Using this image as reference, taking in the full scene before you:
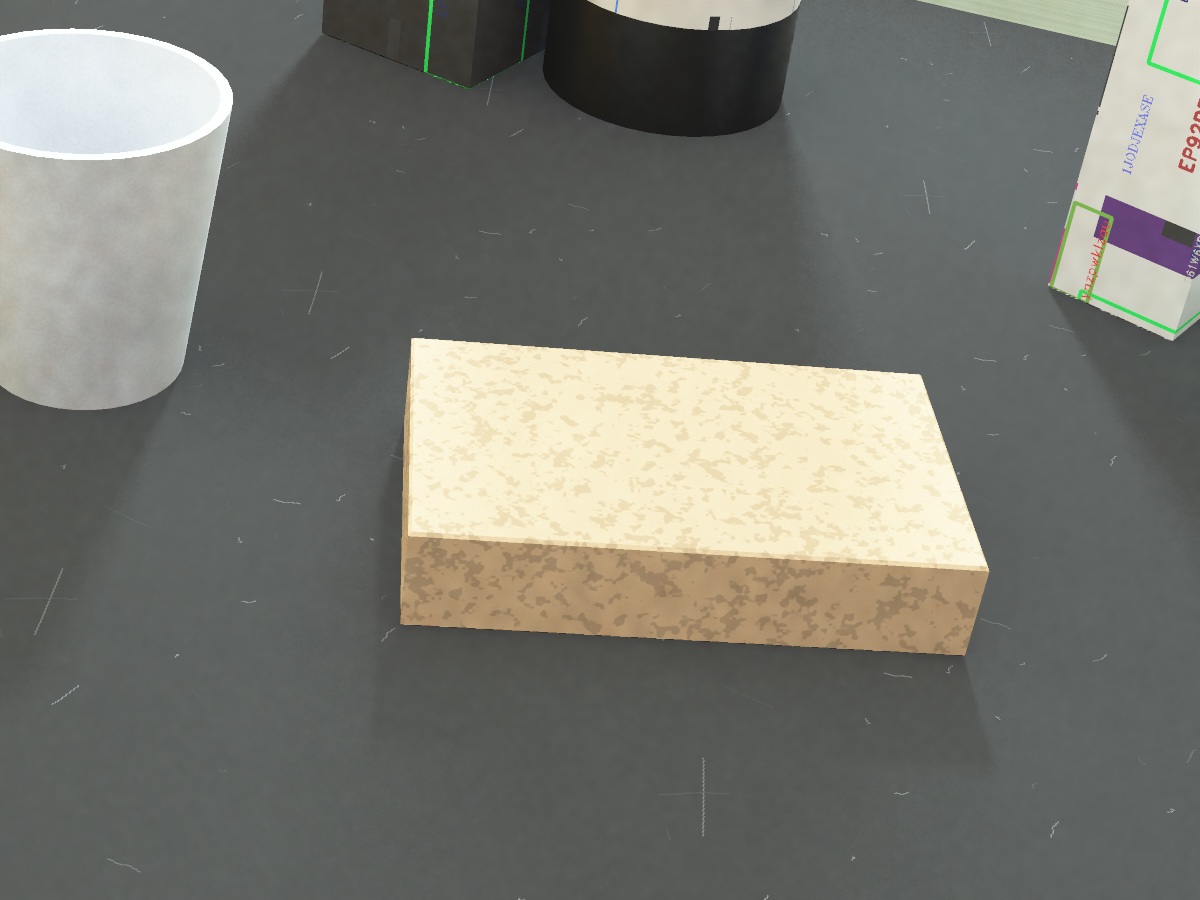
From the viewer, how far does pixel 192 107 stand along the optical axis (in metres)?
0.553

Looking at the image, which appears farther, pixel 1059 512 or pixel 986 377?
pixel 986 377

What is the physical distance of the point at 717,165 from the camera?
715 mm

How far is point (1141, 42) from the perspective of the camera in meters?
0.620

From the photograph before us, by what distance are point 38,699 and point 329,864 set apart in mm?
79

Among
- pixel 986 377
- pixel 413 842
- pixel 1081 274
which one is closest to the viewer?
pixel 413 842

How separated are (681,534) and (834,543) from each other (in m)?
0.037

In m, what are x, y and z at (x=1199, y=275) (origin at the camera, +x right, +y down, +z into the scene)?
(0.184, -0.054, 0.644)

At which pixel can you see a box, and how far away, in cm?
[681, 501], 50.2 cm

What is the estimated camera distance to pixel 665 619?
0.498 meters

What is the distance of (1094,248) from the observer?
657 millimetres

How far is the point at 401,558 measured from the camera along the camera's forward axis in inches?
20.18

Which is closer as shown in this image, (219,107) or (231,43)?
(219,107)

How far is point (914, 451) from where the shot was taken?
1.749 ft

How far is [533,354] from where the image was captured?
0.548 meters

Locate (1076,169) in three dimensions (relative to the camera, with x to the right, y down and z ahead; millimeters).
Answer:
(170, -100, 749)

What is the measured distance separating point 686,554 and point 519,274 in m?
0.175

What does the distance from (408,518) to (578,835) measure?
0.284 feet
